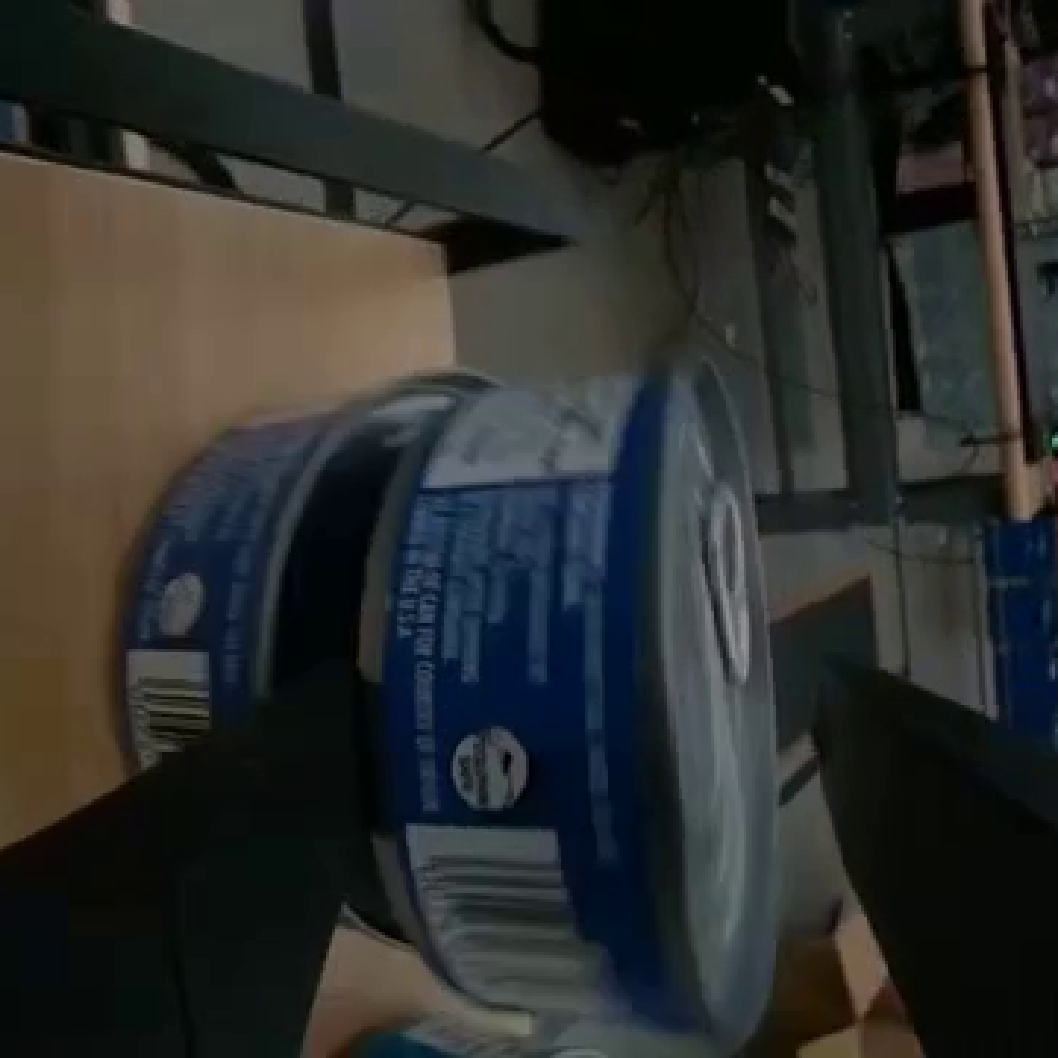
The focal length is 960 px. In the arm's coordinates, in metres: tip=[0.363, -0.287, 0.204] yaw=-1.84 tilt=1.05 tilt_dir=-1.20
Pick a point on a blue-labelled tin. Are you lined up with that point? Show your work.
Blue-labelled tin: pixel (521, 692)
Going straight down, the gripper lands at: (592, 698)
Error right in the picture ~ -0.014 m
Error up in the picture ~ 0.000 m
Picture right, in the arm's axes = (cos(yaw), sin(yaw)) = (cos(-1.84), sin(-1.84)) = (-0.266, -0.964)
Picture up, in the arm's axes = (-sin(yaw), cos(yaw)) = (0.964, -0.266)
Move = error right * picture right + error up * picture up = -0.014 * (-0.266, -0.964) + 0.000 * (0.964, -0.266) = (0.004, 0.013) m
Goal = tip + move = (0.363, -0.287) + (0.004, 0.013) = (0.367, -0.274) m
Length of the move = sqrt(0.004**2 + 0.013**2) = 0.014 m
Lined up (within 0.02 m)? 0.014 < 0.02, so yes
